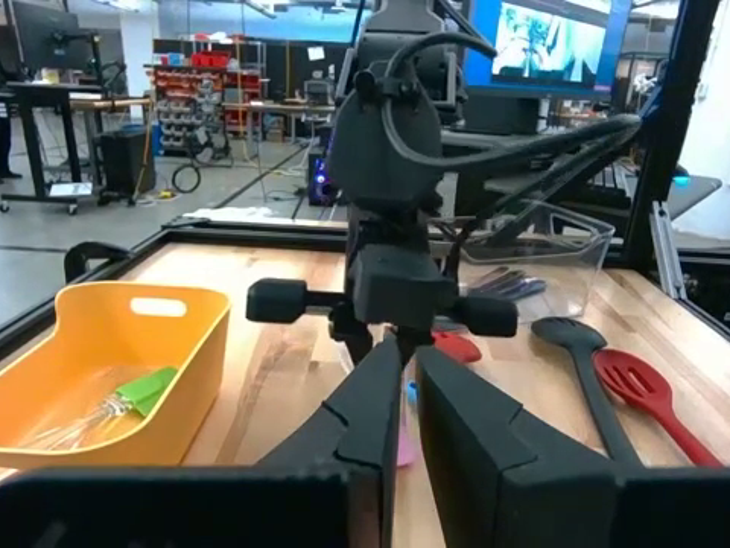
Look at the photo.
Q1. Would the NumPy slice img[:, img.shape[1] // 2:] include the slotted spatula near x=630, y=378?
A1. Yes.

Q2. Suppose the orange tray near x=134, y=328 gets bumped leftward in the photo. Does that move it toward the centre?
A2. No.

